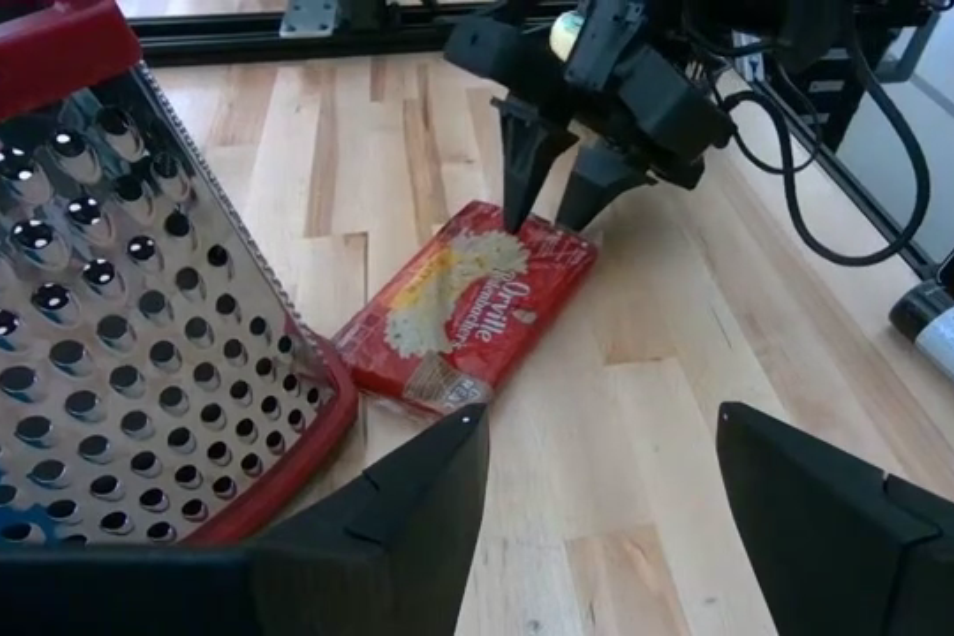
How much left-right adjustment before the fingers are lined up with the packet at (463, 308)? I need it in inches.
Left by 2.4 in
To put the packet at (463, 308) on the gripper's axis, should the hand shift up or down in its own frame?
Down
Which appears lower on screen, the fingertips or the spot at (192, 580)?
The spot at (192, 580)
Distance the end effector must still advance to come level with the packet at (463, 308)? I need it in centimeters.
About 21.0 cm
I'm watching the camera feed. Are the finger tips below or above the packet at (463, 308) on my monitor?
Below
